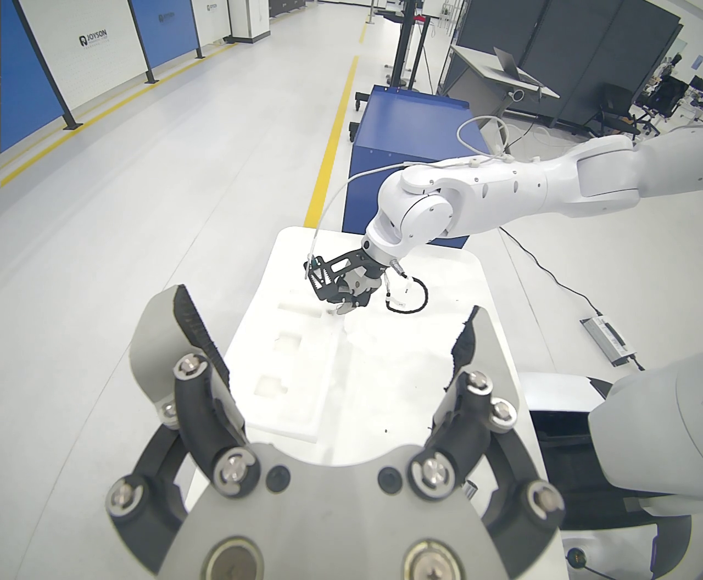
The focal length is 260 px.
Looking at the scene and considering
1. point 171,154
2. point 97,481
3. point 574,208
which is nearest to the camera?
point 574,208

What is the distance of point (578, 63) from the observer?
9.312 feet

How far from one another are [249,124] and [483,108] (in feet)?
7.01

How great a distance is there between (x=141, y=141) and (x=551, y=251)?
3457 millimetres

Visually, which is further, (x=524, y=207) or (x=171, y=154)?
(x=171, y=154)

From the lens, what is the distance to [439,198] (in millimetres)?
351

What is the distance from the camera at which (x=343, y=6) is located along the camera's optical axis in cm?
665.3

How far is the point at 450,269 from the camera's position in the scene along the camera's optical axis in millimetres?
737

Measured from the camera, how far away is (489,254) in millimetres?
1739

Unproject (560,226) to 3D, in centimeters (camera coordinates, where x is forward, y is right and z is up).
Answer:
(202.6, 180.2, 54.9)

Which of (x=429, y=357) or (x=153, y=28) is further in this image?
(x=153, y=28)

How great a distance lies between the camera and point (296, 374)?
48.3cm

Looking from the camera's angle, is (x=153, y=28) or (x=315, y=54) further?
(x=315, y=54)

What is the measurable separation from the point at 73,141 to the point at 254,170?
1774 mm

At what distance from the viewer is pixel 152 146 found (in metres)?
2.17

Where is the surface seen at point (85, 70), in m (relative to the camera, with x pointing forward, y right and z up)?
(2.344, -2.552, 2.279)

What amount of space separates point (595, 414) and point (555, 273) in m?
1.58

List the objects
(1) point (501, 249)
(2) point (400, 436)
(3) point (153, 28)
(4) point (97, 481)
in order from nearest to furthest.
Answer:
(2) point (400, 436) → (4) point (97, 481) → (1) point (501, 249) → (3) point (153, 28)

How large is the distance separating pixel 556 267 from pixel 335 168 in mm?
1786

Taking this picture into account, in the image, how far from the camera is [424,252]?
2.523 feet

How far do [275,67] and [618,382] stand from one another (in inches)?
203.16

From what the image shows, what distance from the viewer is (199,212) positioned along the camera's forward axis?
1694 mm

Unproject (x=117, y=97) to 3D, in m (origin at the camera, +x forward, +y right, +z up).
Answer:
(2.818, -2.550, 2.295)
